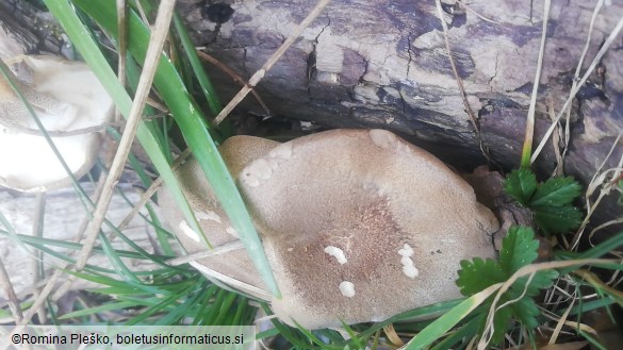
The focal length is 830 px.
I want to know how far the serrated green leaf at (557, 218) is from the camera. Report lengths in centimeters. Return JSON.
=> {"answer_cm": 27.1}
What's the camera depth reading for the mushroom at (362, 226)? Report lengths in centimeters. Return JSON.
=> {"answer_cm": 26.5}
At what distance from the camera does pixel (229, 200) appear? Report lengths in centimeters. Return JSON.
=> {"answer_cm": 25.9}
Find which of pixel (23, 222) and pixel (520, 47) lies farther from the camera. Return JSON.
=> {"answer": "pixel (23, 222)"}
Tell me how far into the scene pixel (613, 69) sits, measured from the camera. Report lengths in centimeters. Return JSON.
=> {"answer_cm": 24.0}
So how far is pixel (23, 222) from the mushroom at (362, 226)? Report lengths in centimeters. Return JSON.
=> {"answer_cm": 15.0}
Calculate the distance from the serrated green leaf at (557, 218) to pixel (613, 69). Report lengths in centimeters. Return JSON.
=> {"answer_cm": 5.5}
